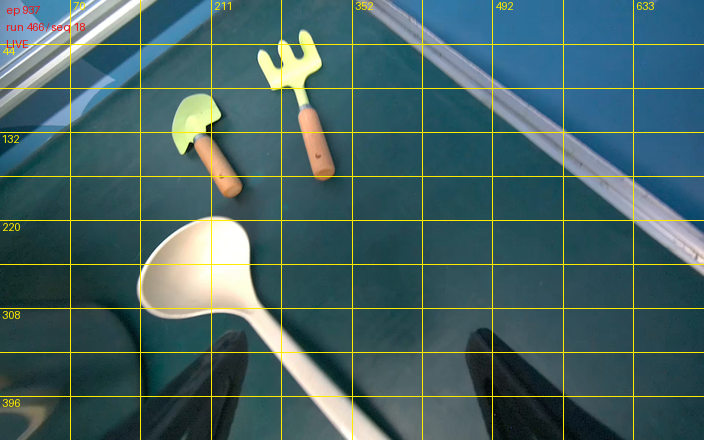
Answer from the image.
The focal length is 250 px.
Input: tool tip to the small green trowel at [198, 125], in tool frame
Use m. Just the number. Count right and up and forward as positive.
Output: [-0.206, 0.035, 0.273]
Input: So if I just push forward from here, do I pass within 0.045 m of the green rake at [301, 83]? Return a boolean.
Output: false
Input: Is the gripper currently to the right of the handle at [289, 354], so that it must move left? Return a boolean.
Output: true
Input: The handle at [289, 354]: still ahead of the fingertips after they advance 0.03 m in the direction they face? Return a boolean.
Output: true
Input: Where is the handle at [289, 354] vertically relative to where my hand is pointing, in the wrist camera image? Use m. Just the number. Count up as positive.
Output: -0.110
